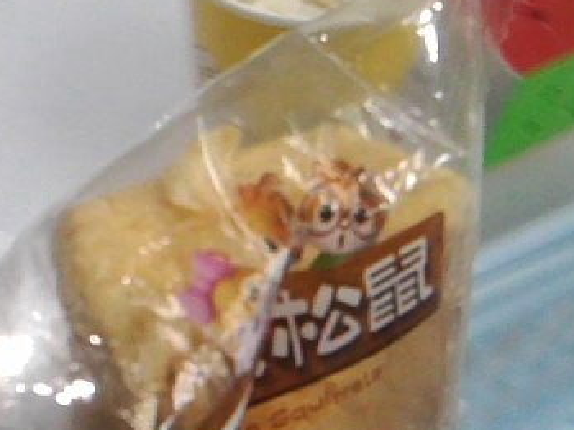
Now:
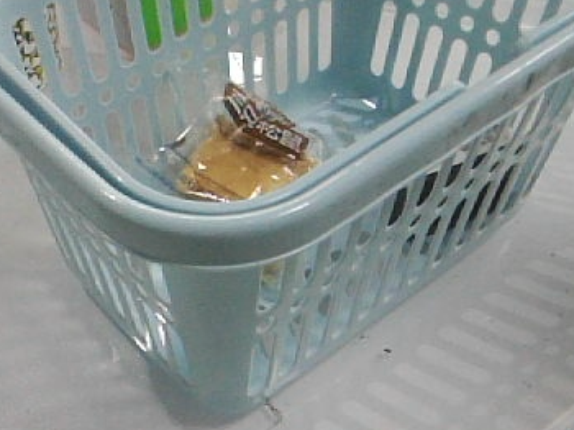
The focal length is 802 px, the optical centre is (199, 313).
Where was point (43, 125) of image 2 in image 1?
out of view
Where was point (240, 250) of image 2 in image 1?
out of view
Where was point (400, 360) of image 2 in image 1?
out of view
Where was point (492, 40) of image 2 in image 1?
out of view
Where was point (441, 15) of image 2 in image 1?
out of view
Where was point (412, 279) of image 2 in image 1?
out of view
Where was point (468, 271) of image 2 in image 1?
out of view
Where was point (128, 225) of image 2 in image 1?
out of view
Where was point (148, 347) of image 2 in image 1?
out of view
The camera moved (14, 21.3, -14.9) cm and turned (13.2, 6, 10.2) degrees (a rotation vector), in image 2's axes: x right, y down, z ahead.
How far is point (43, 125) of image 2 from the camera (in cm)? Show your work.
Match in image 1: out of view, so can't triangulate
Depth by eye ≈ 30.8 cm
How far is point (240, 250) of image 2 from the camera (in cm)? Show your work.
Match in image 1: out of view, so can't triangulate
Depth by eye ≈ 26.9 cm
